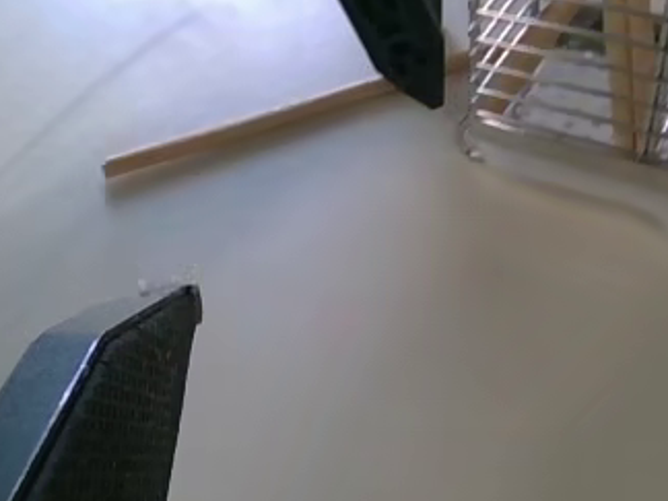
Q1. distance from camera to the surface at (427, 132)? Reply in plain English.
A1. 32.2 centimeters, roughly.

Q2. The surface at (559, 67) vs the surface at (155, 77): is the first one nearer the camera? Reply YES or NO.
A2. YES

Q3. Of the surface at (207, 108) and the surface at (617, 252), is the latter farther from the camera? Reply YES or NO.
A3. NO

Q4. How distant is the surface at (207, 108) from the surface at (617, 252)? Reply in plain English.
A4. It's about 18.2 centimeters.

Q5. Distance from the surface at (155, 77) to the surface at (427, 132)? Reply in plain English.
A5. They're about 13.3 centimeters apart.

Q6. The surface at (137, 180): less than 76 centimeters from camera? Reply YES or NO.
A6. YES

